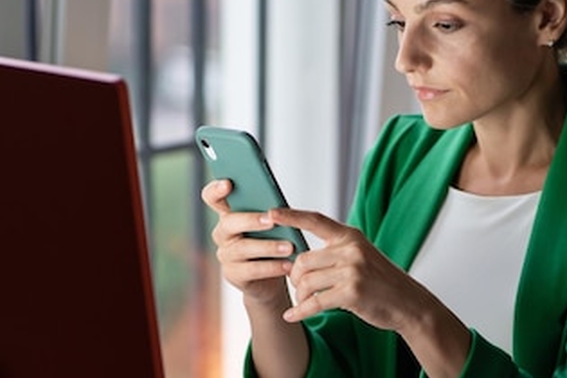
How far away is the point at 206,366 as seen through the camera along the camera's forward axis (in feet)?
9.44

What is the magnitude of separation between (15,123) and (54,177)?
0.05 metres

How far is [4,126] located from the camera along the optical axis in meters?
1.03

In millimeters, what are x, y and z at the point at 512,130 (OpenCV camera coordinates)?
(264, -68, 1661)

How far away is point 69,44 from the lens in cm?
224

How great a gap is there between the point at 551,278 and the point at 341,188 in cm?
151

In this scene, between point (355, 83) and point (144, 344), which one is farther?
point (355, 83)

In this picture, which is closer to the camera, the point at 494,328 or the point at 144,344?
the point at 144,344

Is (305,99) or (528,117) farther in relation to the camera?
(305,99)

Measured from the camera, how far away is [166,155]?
108 inches

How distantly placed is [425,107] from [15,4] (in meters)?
0.85

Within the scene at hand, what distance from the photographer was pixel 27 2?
2259 millimetres

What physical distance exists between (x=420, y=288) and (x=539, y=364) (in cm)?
26

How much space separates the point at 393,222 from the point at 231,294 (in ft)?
3.69

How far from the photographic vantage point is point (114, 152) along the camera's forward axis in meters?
0.98

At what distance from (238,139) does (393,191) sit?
57 cm

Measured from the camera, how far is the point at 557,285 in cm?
154

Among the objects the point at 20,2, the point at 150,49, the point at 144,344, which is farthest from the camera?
the point at 150,49

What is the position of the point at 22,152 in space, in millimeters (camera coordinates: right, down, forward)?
(-183, -26, 1029)

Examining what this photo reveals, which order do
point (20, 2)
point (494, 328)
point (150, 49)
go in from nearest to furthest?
point (494, 328) < point (20, 2) < point (150, 49)

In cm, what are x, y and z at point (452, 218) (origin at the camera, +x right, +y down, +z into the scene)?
(20, 3, 170)

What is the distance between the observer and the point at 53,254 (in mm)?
1051

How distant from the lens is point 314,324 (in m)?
1.67
